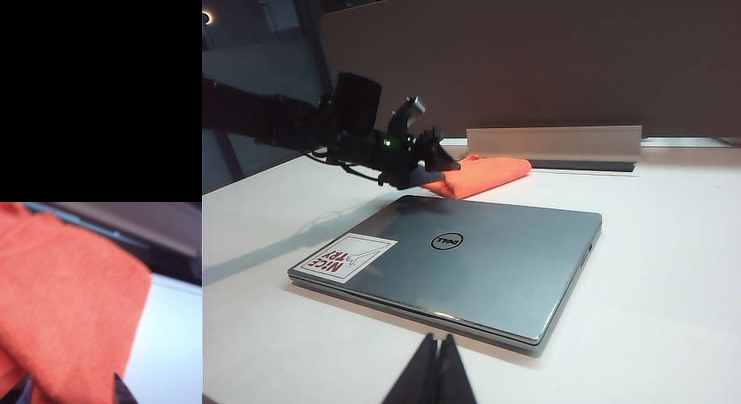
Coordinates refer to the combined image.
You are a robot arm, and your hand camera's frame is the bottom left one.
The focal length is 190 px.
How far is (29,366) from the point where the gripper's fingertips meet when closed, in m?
0.035

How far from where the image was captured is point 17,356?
0.113 m

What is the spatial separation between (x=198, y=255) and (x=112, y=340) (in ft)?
0.927

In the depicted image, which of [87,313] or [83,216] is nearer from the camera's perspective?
[87,313]

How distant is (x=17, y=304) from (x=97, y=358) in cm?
7.2

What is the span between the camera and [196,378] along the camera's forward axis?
8.02 inches

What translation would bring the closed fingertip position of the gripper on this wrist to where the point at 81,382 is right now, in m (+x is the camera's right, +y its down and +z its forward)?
(0.001, 0.017, 0.038)

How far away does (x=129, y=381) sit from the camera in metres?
0.160

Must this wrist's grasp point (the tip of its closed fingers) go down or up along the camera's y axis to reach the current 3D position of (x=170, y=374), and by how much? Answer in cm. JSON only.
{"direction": "down", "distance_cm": 3.0}

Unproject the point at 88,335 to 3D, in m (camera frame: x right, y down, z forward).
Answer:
(-0.010, 0.026, 0.153)

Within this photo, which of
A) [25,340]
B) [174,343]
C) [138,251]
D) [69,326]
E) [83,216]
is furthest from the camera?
[138,251]

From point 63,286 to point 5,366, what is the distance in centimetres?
7.4

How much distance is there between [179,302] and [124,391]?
7.79 inches

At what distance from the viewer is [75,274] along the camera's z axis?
169mm

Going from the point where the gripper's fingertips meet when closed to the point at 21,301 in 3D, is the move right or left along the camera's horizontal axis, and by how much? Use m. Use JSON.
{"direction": "left", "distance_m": 0.041}

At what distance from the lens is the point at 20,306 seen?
12.9 centimetres

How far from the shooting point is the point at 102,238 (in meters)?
0.198

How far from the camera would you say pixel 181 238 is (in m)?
0.338

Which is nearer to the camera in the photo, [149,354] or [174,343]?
[149,354]

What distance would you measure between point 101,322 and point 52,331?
0.151ft

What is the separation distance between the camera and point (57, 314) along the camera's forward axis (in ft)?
0.477

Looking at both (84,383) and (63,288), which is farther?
(63,288)

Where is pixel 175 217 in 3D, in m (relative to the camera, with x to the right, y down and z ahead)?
(0.113, -0.130, 0.298)

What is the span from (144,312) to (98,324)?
0.069 metres

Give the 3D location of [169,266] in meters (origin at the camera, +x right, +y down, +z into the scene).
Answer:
(0.100, -0.054, 0.287)

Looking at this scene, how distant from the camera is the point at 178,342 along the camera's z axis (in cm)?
21.5

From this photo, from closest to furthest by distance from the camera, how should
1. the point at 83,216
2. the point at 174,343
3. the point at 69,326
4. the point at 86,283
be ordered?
the point at 69,326
the point at 86,283
the point at 174,343
the point at 83,216
